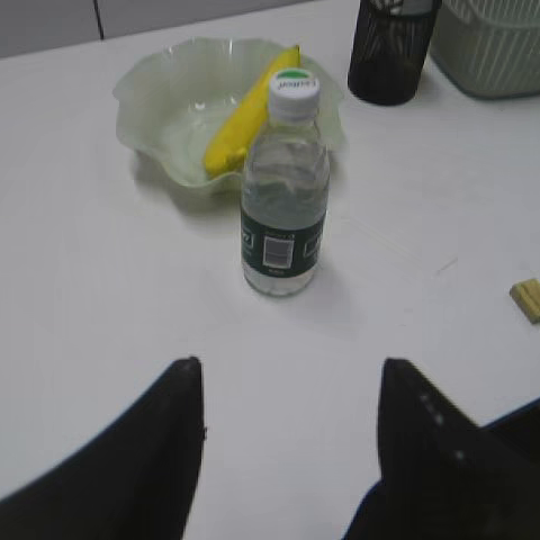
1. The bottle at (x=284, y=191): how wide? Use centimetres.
6cm
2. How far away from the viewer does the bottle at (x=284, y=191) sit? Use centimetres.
35cm
